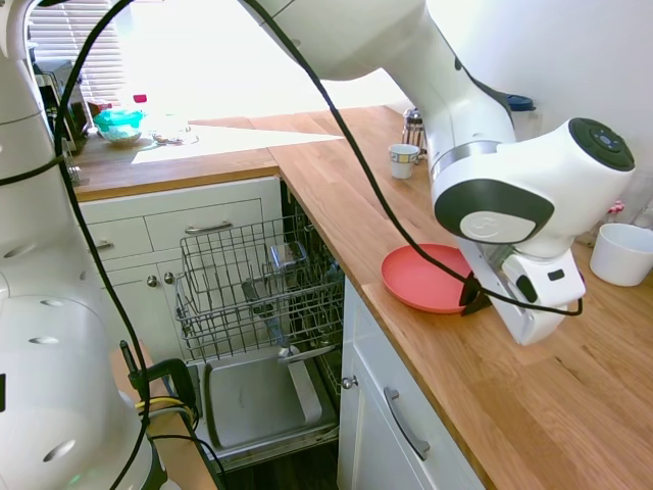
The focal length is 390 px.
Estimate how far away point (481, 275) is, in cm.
54.8
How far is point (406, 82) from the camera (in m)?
0.41
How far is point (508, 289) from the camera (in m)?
0.50
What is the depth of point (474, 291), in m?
0.58
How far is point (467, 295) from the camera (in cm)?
60.2
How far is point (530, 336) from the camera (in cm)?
47.5
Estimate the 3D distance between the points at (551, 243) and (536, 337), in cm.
12.7
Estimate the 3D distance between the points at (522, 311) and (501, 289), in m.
0.04
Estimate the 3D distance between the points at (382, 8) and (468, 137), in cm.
19.1
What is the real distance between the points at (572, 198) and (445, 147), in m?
0.13
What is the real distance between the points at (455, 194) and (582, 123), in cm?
12.9
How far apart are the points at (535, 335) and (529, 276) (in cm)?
8.0
